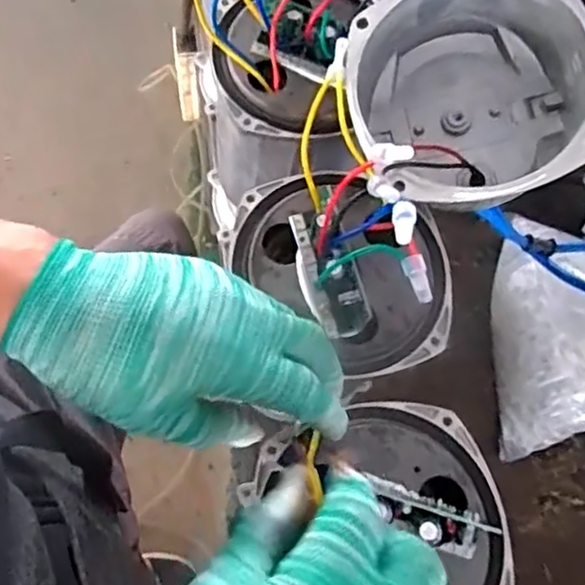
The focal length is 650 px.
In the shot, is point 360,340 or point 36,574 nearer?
point 36,574

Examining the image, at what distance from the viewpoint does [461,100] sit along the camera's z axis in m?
0.428

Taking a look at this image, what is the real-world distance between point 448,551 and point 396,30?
0.298 metres

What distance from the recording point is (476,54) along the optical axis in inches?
16.86

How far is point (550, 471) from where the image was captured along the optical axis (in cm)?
60.6

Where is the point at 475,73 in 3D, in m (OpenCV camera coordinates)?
(0.118, -0.144, 0.427)

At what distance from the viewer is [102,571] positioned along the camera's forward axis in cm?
40.2

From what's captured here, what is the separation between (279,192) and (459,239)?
1.004ft

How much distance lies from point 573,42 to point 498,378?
0.322 meters

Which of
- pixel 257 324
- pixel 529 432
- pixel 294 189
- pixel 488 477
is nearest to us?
pixel 257 324

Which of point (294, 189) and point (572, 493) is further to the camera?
point (572, 493)

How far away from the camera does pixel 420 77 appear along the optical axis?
1.422 ft

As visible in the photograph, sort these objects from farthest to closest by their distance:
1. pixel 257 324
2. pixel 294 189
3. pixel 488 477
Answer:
pixel 294 189, pixel 488 477, pixel 257 324

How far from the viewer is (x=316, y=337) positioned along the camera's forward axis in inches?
12.82

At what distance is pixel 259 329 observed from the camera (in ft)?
1.000

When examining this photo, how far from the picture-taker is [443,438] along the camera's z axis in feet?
1.231

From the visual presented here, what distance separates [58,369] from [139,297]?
48mm

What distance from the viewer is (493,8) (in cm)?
39.4

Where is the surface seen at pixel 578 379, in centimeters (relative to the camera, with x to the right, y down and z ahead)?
(23.7, 7.1, 56.3)

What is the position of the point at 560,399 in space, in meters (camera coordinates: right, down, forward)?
(0.226, 0.089, 0.573)

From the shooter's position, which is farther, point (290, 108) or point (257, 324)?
point (290, 108)

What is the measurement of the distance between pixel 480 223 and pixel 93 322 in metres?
0.494

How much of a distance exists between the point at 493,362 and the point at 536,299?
8.5cm
